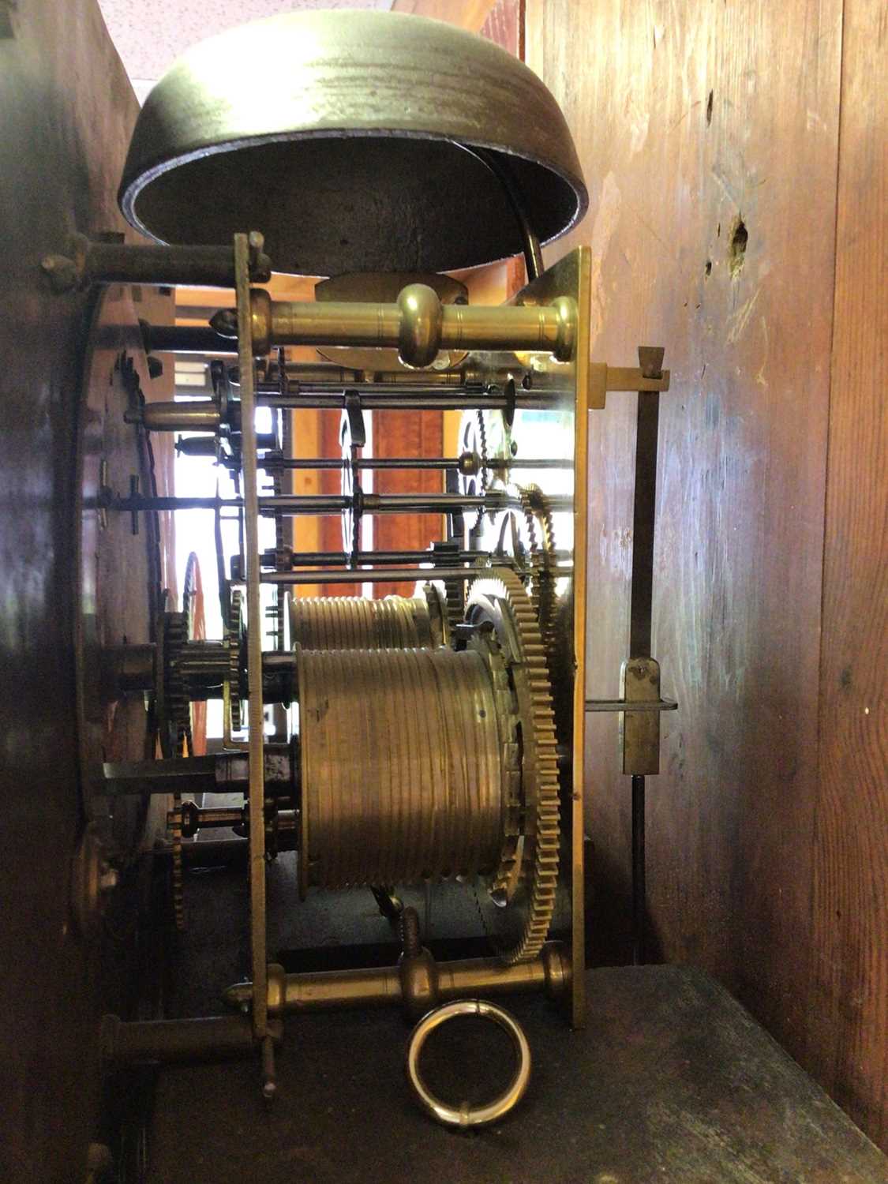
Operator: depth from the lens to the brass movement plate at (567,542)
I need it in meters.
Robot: 0.335
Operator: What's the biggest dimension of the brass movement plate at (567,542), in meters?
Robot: 0.166
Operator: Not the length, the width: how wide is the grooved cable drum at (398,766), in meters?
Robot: 0.043
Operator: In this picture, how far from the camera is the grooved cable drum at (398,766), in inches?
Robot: 12.4
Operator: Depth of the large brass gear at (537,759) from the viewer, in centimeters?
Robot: 31.0
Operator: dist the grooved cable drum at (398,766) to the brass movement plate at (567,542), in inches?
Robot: 2.6
